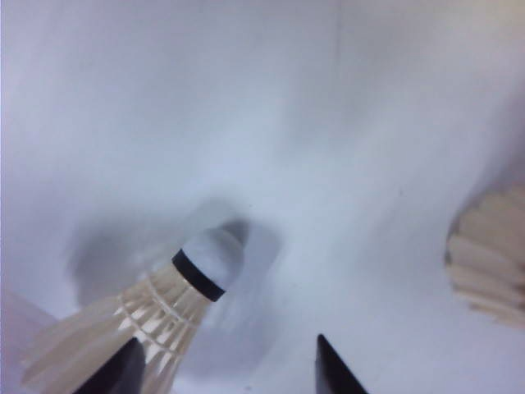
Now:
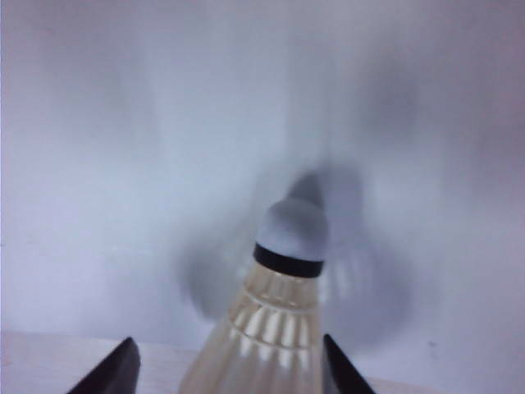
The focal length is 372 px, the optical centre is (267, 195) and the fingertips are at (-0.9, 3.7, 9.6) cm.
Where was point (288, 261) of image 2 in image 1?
[204, 281]
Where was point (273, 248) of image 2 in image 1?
[202, 267]
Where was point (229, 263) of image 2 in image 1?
[133, 263]
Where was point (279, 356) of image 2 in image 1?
[149, 347]
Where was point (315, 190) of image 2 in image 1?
[243, 234]
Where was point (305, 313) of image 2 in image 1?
[189, 325]
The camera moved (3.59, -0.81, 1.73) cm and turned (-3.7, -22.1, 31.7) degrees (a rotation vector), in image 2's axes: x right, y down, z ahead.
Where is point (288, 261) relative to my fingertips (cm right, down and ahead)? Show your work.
Match in image 1: (204, 281)
Lens distortion: small
With the camera's turn undone = (204, 281) rotated by (3.7, 22.1, -31.7) degrees = (392, 240)
Parallax in x = 392 - 288 = 104 px
Pixels from centre = 392 - 267 = 125 px
Depth = (focal length × move right - pixels from centre × move ahead) / parallax = (372 × 3.59 - 125 × 1.73) / 104 = (1335.48 - 216.25) / 104 = 1119.23 / 104 = 10.8 cm
Right of the camera = (x - centre x) × depth / focal length = (288 - 267) × 10.8 / 372 = 0.6 cm
Down from the camera = (y - centre y) × depth / focal length = (261 - 195) × 10.8 / 372 = 1.9 cm
Offset = (right, down, depth) - fingertips = (0.6, 1.9, 10.8) - (-0.9, 3.7, 9.6) = (1.5, -1.8, 1.2) cm
Between the fingers? no
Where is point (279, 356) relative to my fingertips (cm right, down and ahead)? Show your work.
Match in image 1: (149, 347)
Lens distortion: small
With the camera's turn undone = (149, 347) rotated by (3.7, 22.1, -31.7) degrees = (378, 319)
Parallax in x = 378 - 279 = 99 px
Pixels from centre = 378 - 267 = 111 px
Depth = (focal length × move right - pixels from centre × move ahead) / parallax = (372 × 3.59 - 111 × 1.73) / 99 = (1335.48 - 192.03) / 99 = 1143.45 / 99 = 11.6 cm
Right of the camera = (x - centre x) × depth / focal length = (279 - 267) × 11.6 / 372 = 0.4 cm
Down from the camera = (y - centre y) × depth / focal length = (356 - 195) × 11.6 / 372 = 5.0 cm
Offset = (right, down, depth) - fingertips = (0.4, 5.0, 11.6) - (-0.9, 3.7, 9.6) = (1.3, 1.3, 2.0) cm
Between the fingers? no
